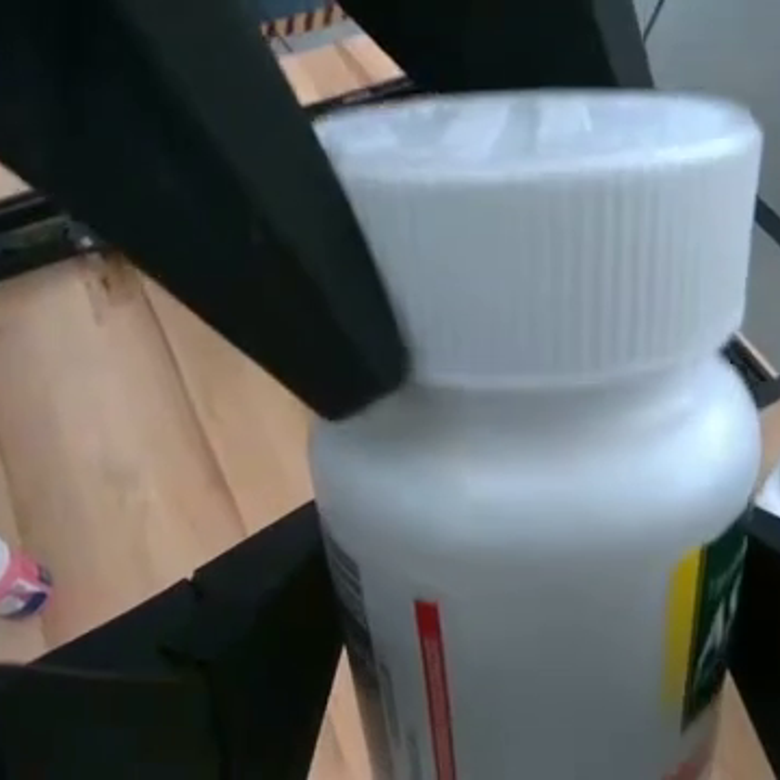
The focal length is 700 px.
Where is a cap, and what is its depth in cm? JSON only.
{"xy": [553, 202], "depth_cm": 5.7}
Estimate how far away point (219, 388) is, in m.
0.548
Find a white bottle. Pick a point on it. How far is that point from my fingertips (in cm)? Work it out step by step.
Where the fingertips would meet: pixel (532, 516), depth ≈ 10.9 cm
White bottle: pixel (536, 486), depth ≈ 6.8 cm
Forward = object depth - fingertip depth = 6.8 - 10.9 = -4.1 cm
Right of the fingertips ≈ -0.4 cm
Down from the fingertips ≈ -1.0 cm
Straight-line distance = sqrt(forward^2 + right^2 + down^2) = sqrt((-4.1)^2 + (-0.4)^2 + (-1.0)^2) = 4.2 cm
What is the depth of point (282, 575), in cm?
7.5
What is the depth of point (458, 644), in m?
0.074
